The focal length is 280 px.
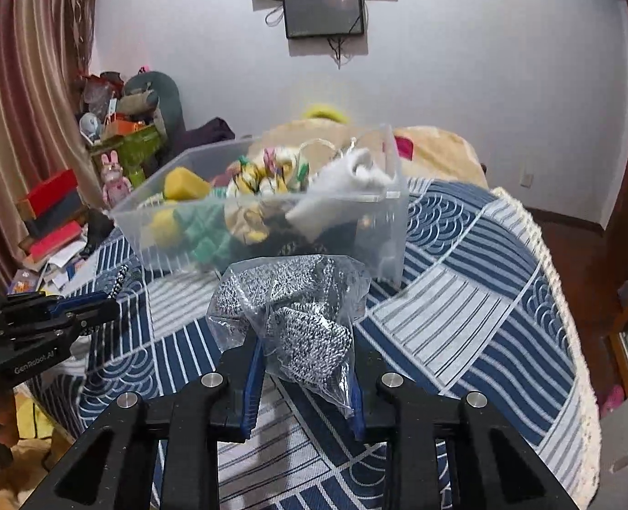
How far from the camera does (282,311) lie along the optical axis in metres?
0.11

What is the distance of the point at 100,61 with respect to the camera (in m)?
1.27

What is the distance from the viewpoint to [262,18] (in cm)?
111.1

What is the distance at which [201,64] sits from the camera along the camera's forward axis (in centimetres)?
131.5

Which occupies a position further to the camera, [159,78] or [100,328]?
[159,78]

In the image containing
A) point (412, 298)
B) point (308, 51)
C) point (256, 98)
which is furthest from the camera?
point (256, 98)

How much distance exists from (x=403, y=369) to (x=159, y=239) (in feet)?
0.70

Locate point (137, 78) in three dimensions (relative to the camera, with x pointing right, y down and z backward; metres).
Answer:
(-1.127, -1.164, -1.311)

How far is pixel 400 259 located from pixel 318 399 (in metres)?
0.10

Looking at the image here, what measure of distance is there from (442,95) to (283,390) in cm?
157.4

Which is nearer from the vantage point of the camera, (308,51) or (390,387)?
(390,387)

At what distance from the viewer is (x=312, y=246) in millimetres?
195

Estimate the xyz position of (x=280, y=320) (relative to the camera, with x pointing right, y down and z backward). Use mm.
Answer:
(-13, 26, -108)

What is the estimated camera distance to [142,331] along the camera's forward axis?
196mm

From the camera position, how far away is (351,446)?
117 millimetres

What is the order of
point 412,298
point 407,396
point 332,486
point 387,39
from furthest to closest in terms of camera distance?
point 387,39 → point 412,298 → point 332,486 → point 407,396

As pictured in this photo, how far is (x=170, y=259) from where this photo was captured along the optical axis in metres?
0.24

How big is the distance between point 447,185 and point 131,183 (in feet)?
3.49

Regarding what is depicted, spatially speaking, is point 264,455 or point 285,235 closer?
point 264,455

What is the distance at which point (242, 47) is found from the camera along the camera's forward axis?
4.038 ft

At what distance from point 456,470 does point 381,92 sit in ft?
5.15

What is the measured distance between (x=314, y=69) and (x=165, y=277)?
1.45 m

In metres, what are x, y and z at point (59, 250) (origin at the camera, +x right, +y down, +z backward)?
(-0.816, -0.018, -0.637)
